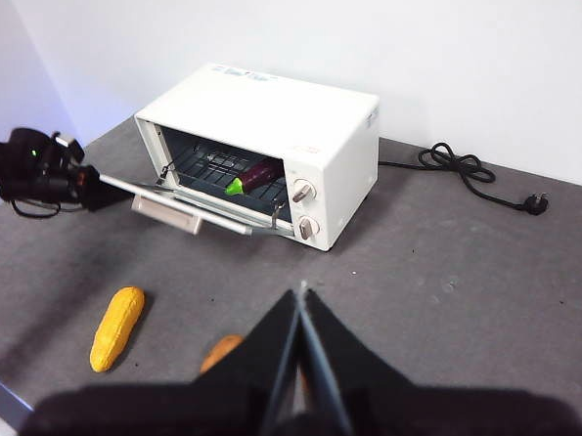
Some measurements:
### Let me know the depth of the oven seen at 313,109.
696 millimeters

### Please report the distance between the lens and the corn seen at 115,326.
643 millimeters

### Between the spot at 114,339 and the spot at 100,266, how much farther out is the latter?
141 millimeters

